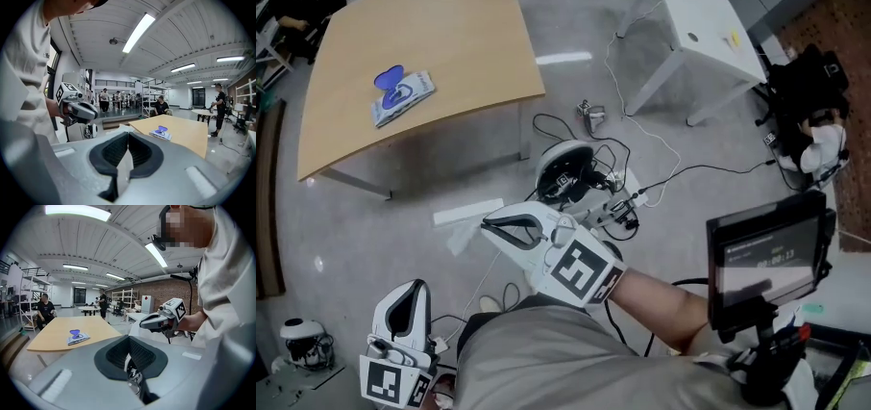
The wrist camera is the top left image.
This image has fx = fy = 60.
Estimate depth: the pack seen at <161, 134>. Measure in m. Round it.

0.53 m

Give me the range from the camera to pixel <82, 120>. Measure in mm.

214 mm

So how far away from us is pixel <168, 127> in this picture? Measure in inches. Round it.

29 in

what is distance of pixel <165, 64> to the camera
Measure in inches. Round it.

99 in

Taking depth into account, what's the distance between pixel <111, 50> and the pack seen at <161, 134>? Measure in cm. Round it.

272 cm

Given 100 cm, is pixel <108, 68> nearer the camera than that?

no

